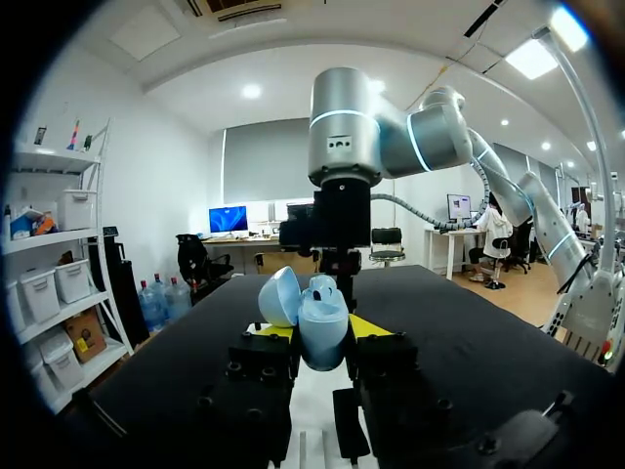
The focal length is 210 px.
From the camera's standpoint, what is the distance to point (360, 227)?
217 mm

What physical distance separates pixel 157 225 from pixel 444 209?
149.79 inches

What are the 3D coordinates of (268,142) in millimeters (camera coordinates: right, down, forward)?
(-811, -1441, 2766)

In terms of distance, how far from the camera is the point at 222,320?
1.148 ft

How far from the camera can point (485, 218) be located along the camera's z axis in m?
1.872

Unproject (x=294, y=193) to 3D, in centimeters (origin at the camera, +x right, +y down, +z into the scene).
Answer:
(-39.1, -62.6, 282.8)

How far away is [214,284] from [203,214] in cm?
130.0

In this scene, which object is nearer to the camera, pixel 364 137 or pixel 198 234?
pixel 364 137

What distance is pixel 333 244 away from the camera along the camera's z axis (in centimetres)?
22.2

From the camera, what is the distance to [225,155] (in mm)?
2785

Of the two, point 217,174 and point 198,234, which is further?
point 217,174

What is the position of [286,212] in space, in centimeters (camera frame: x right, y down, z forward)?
(-49.4, -36.0, 280.6)

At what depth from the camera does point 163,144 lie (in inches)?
68.09

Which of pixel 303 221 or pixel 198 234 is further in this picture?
pixel 198 234

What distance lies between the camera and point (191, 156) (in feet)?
7.718

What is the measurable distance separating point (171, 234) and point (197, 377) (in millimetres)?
2501

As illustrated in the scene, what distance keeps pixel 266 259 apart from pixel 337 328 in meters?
1.447

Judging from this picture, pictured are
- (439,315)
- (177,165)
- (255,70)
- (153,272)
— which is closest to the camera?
(439,315)

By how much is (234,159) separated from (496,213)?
3651 mm

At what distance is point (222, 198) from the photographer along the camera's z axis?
283.5cm

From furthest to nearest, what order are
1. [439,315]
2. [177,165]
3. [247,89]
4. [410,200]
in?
1. [410,200]
2. [177,165]
3. [247,89]
4. [439,315]

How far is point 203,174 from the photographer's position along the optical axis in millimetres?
2684

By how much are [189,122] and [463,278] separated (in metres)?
4.490
